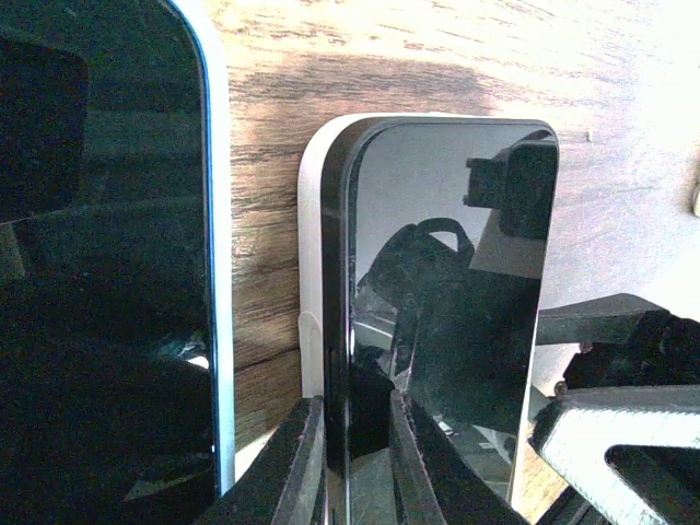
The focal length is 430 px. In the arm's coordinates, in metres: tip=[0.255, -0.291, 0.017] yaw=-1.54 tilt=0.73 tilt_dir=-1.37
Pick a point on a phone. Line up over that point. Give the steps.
Phone: pixel (427, 208)
Where the gripper would land: (357, 422)
Offset right in the image ≈ 0.015 m
Offset up in the image ≈ 0.047 m
Image right, in the arm's axes = (cos(yaw), sin(yaw)) = (cos(-1.54), sin(-1.54)) = (0.031, -1.000)
Image up, in the arm's axes = (-sin(yaw), cos(yaw)) = (1.000, 0.031)
Move = offset right × image right + offset up × image up = 0.015 × (0.031, -1.000) + 0.047 × (1.000, 0.031) = (0.047, -0.014) m
New position = tip + move = (0.255, -0.291) + (0.047, -0.014) = (0.302, -0.305) m
Length of the move = √(0.047² + (-0.014)²) = 0.049 m
Lined up before the move (within 0.02 m)? 0.049 ≥ 0.02, so no
